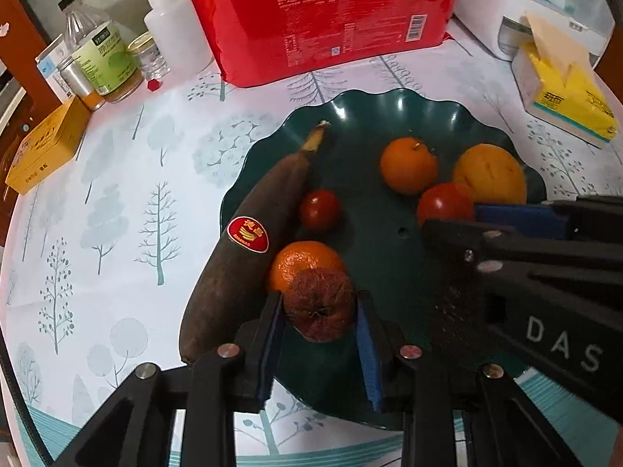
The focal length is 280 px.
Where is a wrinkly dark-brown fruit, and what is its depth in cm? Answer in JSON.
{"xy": [320, 303], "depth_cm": 10.4}
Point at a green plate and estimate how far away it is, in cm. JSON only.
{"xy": [378, 242], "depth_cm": 17.8}
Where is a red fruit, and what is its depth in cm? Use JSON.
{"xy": [443, 201], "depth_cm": 13.4}
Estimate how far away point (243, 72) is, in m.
0.241
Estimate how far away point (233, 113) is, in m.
0.250
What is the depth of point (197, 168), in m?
0.226
